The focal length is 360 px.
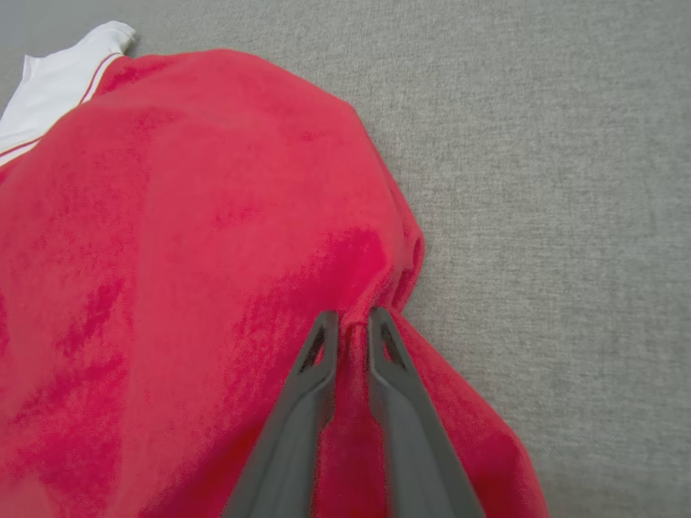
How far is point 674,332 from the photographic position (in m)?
0.10

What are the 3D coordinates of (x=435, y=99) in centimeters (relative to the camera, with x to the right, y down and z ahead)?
(3.9, -6.8, 15.7)

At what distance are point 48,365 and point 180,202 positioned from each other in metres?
0.08

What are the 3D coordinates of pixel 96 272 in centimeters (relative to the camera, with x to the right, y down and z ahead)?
(-10.3, 0.6, 14.7)

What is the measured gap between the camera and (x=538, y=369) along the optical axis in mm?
108

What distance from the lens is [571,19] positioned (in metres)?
0.15

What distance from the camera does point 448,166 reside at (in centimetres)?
14.2

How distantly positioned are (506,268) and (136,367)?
5.44 inches

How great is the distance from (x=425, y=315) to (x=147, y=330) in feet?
0.34

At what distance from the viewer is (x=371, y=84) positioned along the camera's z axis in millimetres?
171

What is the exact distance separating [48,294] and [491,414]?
17.7cm

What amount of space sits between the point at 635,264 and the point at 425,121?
0.09 metres

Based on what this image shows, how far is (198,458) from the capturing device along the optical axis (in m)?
0.11

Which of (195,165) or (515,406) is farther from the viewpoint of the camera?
(195,165)

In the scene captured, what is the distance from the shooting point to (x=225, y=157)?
0.477ft

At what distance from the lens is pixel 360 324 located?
10.4 centimetres

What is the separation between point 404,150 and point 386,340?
92mm

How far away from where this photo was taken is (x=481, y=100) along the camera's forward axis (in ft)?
0.49

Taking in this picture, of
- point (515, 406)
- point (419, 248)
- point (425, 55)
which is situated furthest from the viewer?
point (425, 55)

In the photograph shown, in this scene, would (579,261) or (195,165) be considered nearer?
(579,261)

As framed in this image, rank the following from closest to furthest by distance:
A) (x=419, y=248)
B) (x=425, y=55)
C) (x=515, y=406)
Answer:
(x=515, y=406) → (x=419, y=248) → (x=425, y=55)

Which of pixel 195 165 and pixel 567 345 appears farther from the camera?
pixel 195 165

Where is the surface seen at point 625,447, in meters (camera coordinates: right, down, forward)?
(0.081, 0.055, 0.095)
